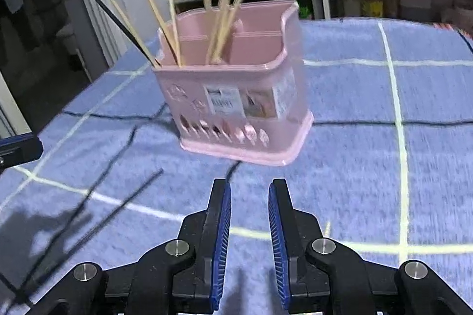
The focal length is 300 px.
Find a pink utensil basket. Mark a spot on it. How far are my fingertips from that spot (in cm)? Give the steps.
Where the fingertips would meet: pixel (249, 196), depth ≈ 12.9 cm
Pink utensil basket: pixel (244, 108), depth ≈ 28.1 cm
Forward = object depth - fingertip depth = 28.1 - 12.9 = 15.2 cm
Right of the fingertips ≈ -0.3 cm
Down from the fingertips ≈ -4.1 cm
Distance = sqrt(forward^2 + right^2 + down^2) = sqrt(15.2^2 + (-0.3)^2 + (-4.1)^2) = 15.7 cm
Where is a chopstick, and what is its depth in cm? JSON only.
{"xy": [174, 55], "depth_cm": 33.7}
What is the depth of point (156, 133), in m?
0.388
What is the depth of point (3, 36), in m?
2.347
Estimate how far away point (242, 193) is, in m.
0.279
